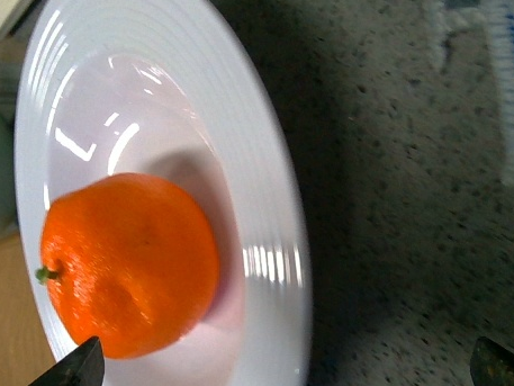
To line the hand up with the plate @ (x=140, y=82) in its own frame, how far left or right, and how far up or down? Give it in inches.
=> left: 1.9 in, up: 1.5 in
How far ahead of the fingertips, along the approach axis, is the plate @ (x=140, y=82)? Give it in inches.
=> 4.4 in
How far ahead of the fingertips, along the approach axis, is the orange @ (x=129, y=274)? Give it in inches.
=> 1.9 in
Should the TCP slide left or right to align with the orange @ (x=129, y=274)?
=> left
